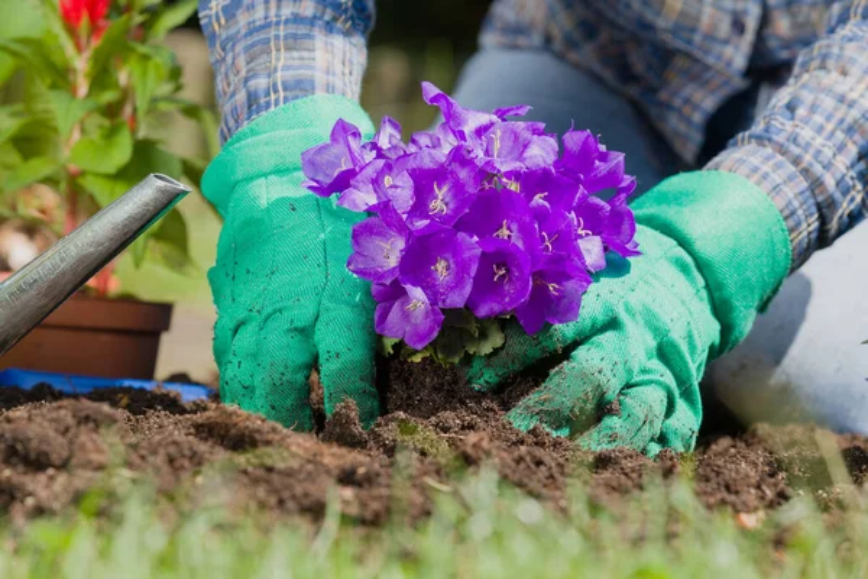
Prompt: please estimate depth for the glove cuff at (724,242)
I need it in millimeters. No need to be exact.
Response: 953 mm, roughly.

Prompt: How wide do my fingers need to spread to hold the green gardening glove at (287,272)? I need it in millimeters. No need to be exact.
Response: Best guess: 97 mm.

